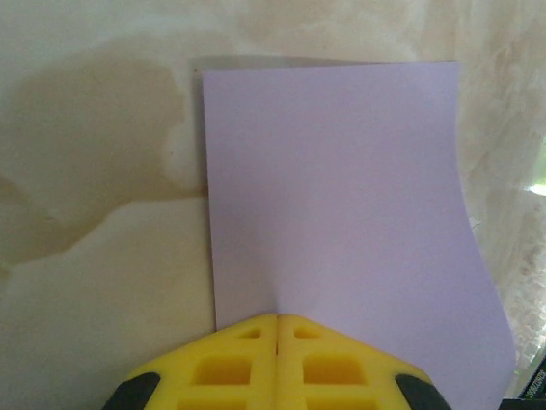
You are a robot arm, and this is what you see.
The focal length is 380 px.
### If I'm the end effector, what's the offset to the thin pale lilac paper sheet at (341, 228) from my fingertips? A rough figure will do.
2 centimetres right, 2 centimetres up, 2 centimetres forward

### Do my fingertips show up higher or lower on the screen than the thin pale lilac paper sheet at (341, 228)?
lower

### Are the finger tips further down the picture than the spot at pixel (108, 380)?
no

